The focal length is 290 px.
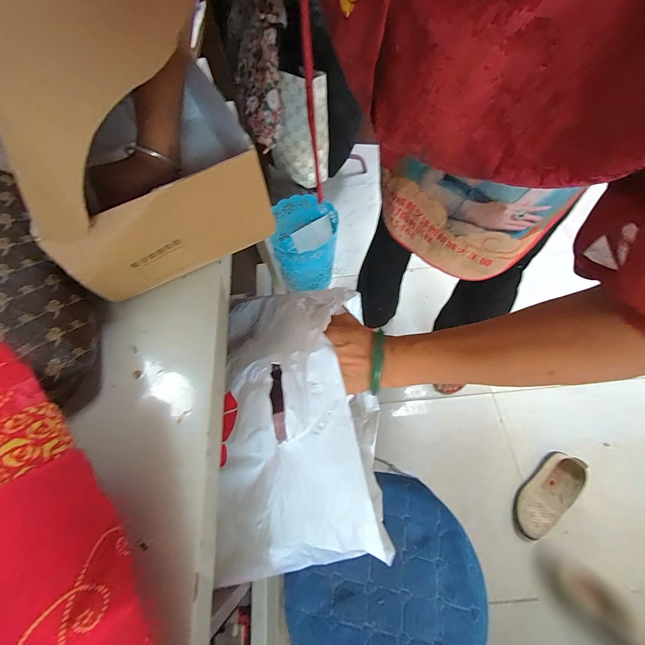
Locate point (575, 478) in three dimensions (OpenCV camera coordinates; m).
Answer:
(0.680, 0.419, 0.791)

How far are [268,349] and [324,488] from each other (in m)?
0.15

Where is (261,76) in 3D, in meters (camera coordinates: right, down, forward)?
(-0.171, -0.692, 0.829)

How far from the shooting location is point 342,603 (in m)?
0.42

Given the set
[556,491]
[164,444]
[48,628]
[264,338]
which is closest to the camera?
[48,628]

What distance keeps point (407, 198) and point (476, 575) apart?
2.080 ft

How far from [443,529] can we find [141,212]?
561 millimetres

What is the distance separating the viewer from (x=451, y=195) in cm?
52.8

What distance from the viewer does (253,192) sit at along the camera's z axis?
0.880 feet

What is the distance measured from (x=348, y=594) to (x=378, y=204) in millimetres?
1345

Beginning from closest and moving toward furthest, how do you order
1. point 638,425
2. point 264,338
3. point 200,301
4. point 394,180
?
point 200,301
point 264,338
point 394,180
point 638,425

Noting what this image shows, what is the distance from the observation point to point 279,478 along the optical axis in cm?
26.6

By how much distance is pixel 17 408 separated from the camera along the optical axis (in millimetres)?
171

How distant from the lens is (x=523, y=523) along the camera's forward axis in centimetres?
78.0

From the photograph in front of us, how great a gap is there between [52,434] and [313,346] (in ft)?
0.62

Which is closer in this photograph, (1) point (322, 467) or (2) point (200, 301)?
(1) point (322, 467)

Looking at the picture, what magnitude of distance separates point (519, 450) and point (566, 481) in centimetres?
12.3

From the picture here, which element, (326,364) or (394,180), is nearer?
(326,364)

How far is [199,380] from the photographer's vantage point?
26.7 centimetres

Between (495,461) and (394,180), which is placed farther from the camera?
(495,461)

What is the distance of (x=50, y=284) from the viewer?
0.25m

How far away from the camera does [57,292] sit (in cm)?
24.6

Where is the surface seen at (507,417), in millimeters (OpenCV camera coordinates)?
(599, 310, 955)
